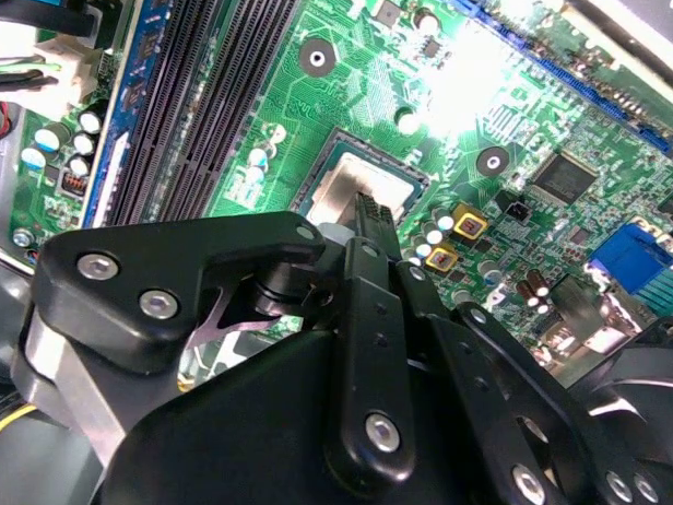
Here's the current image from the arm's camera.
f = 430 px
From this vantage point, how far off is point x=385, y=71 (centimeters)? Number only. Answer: 14.4
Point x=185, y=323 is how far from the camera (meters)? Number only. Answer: 0.071
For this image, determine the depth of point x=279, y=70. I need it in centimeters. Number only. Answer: 14.3
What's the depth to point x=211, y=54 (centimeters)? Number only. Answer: 13.6
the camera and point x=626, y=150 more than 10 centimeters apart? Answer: yes
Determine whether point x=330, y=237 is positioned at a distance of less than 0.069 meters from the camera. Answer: no
